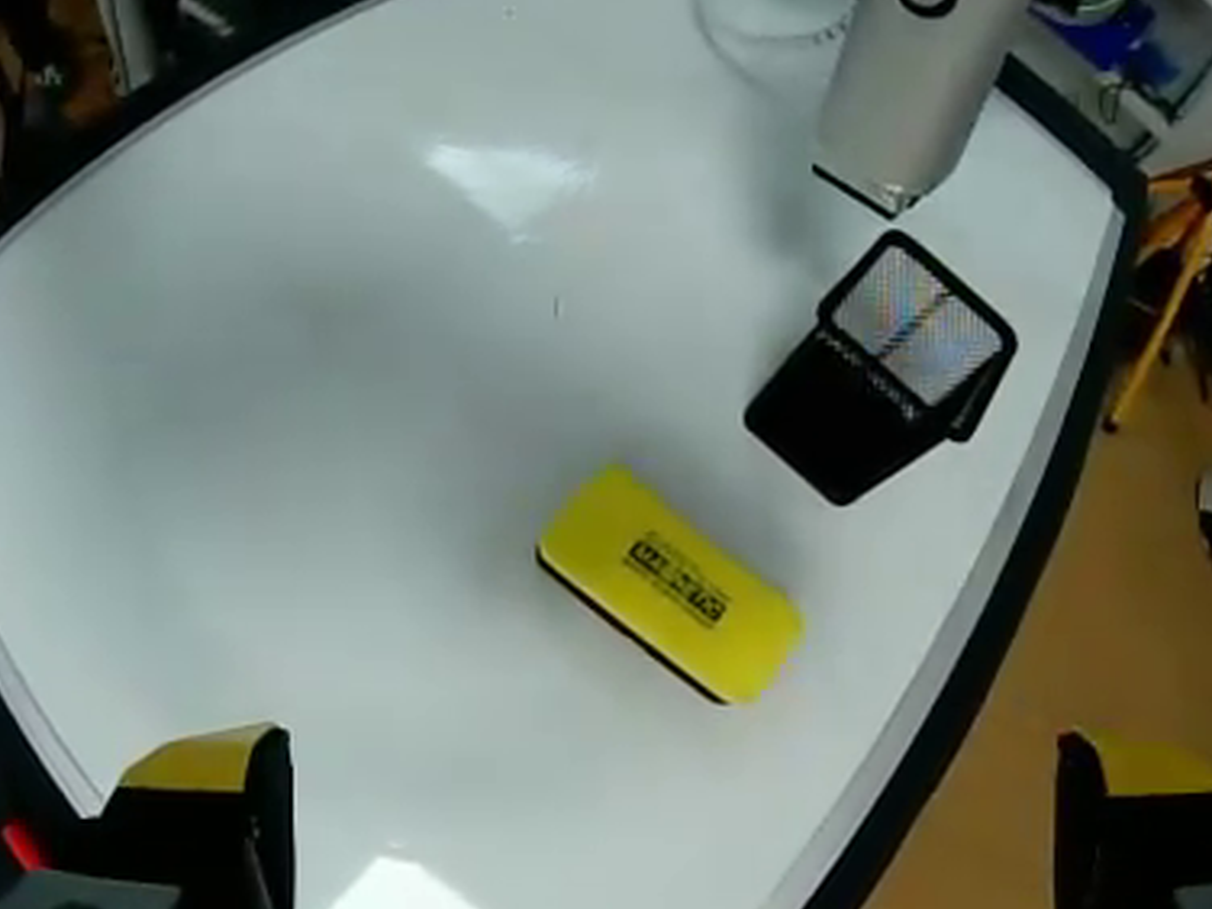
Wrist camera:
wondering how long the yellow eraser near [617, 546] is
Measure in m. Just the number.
0.109

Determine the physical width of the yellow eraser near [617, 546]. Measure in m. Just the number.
0.049

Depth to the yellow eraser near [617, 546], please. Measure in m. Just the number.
0.270

